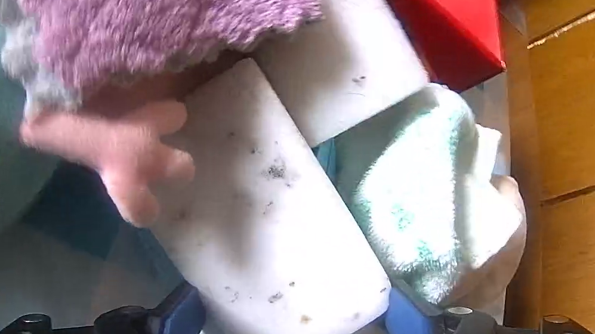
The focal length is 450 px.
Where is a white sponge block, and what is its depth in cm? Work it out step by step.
Position in the image: (287, 275)
Edges: (180, 270), (327, 177)
Size in the image = √((327 − 180)² + (270 − 177)²) = 174 px
Actual size ≈ 5.2 cm
Depth = focal length × actual size / size in the image = 450 × 5.2 / 174 = 13.4 cm
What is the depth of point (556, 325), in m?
0.087
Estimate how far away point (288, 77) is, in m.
0.141
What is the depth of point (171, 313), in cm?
10.8
